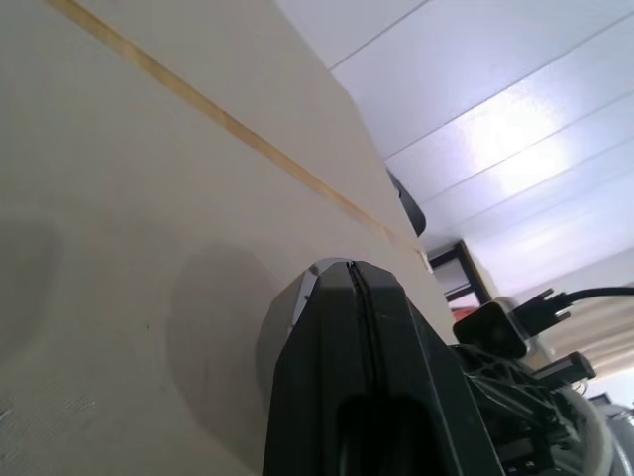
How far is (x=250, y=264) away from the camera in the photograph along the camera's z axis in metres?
0.197

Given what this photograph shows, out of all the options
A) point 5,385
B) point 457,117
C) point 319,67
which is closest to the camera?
point 5,385

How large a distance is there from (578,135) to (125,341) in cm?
125.6

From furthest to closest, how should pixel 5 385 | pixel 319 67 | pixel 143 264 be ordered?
pixel 319 67, pixel 143 264, pixel 5 385

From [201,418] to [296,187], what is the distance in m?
0.199

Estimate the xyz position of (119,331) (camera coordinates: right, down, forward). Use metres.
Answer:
(-0.061, 0.029, 0.119)

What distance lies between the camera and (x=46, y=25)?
153 millimetres

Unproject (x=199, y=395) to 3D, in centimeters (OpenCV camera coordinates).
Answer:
(-4.0, 5.5, 13.3)

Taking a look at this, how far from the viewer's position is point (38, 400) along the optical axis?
0.092m

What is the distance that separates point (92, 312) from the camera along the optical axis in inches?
4.53

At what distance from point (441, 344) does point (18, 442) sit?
9.5 cm

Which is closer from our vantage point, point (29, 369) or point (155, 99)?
point (29, 369)

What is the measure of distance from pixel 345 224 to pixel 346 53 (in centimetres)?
47.9

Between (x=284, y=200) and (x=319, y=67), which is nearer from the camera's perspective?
(x=284, y=200)

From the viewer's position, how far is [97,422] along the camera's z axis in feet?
0.331

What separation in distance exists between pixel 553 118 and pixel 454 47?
41.5 centimetres

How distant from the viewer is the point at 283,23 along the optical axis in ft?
1.798

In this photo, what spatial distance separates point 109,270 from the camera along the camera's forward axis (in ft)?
0.417

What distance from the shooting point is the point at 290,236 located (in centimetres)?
25.2

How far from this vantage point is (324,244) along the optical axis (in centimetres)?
29.5

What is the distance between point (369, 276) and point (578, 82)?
1.068 meters

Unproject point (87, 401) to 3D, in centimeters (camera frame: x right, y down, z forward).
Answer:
(-6.1, 4.3, 10.2)
